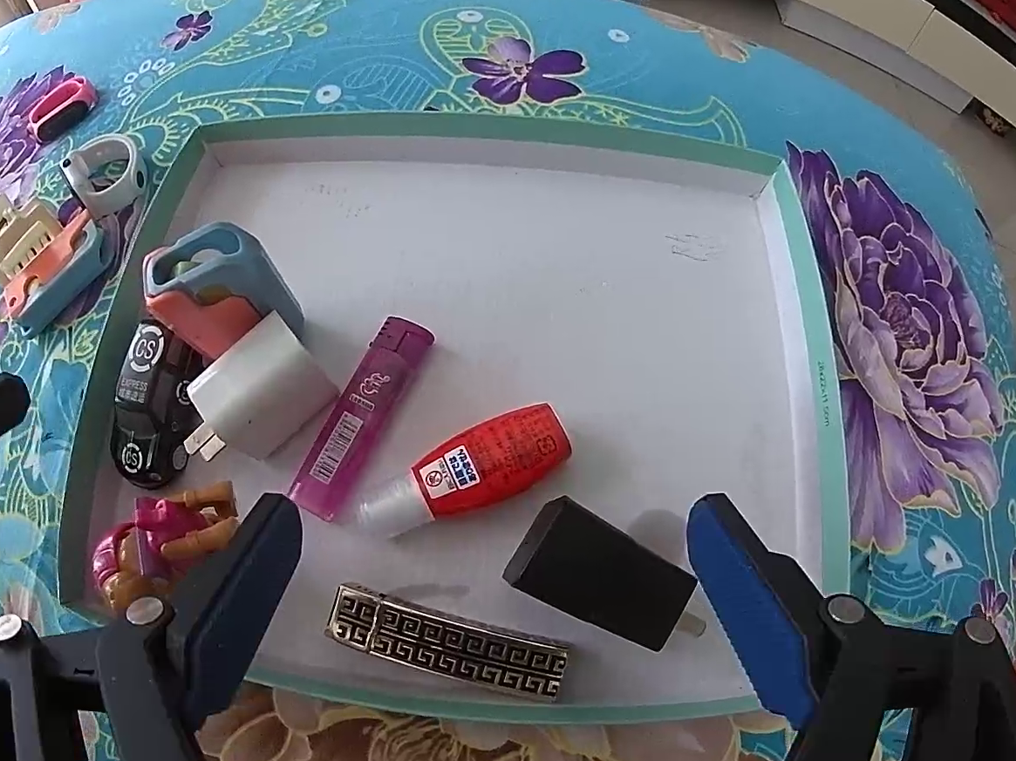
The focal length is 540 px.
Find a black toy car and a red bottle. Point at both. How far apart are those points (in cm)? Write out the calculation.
Black toy car: at (155, 415), depth ≈ 17.2 cm
Red bottle: at (504, 454), depth ≈ 17.1 cm
Difference in the image plane ≈ 13.0 cm
Depth difference = 17.2 − 17.1 = 0.1 cm
Distance = √(difference in the image plane² + depth difference²) = √(13.0² + 0.1²) = 13.0 cm
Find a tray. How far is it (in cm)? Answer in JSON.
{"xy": [640, 293], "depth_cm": 21.7}
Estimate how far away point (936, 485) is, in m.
0.181
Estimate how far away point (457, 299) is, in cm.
21.5
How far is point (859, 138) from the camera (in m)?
0.260
